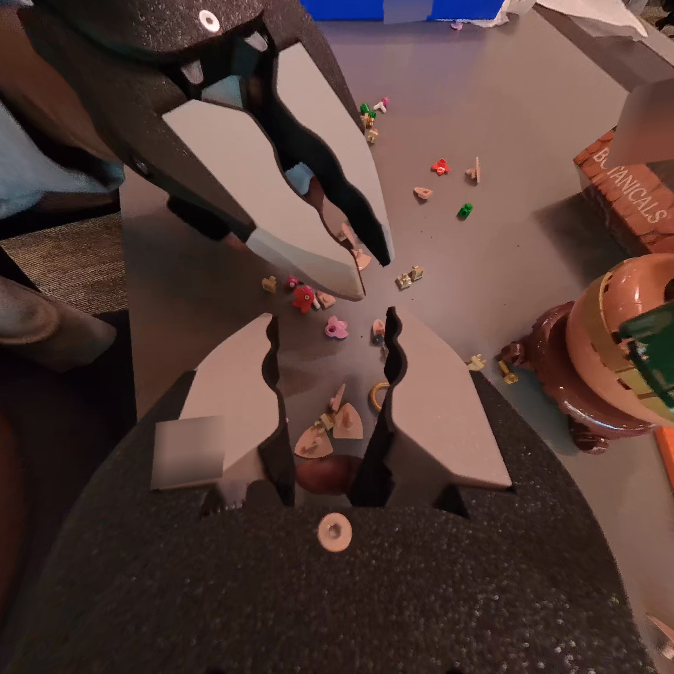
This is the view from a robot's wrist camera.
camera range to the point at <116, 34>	7.8 cm
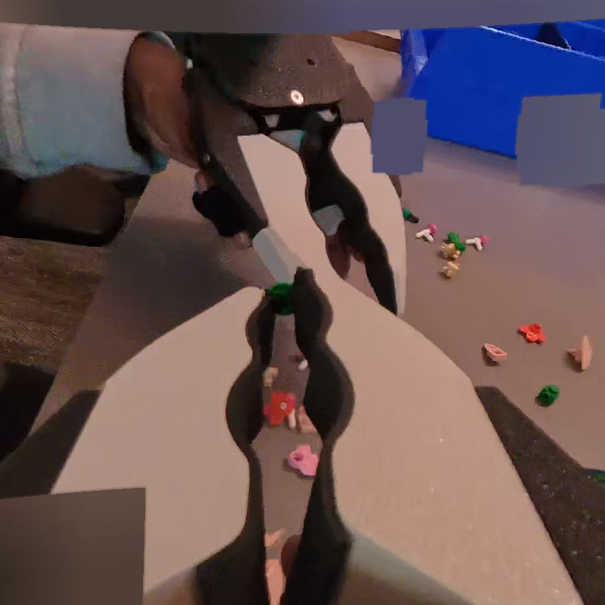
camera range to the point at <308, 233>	25.0 cm
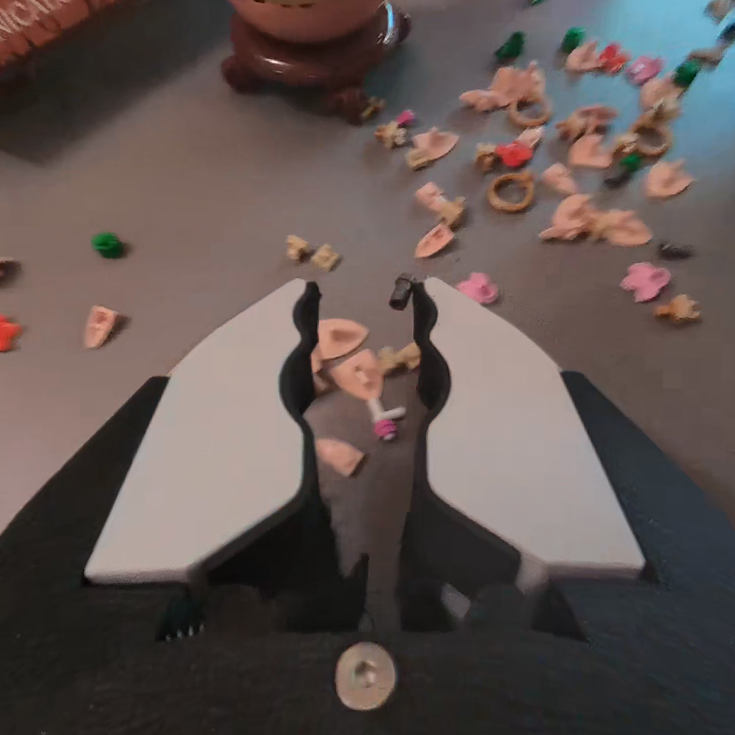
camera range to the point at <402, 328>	19.2 cm
